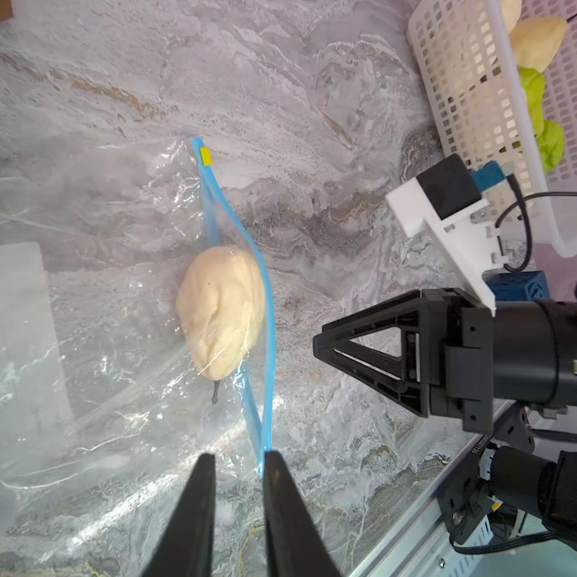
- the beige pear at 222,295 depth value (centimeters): 22.5
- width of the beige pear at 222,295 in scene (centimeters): 6.5
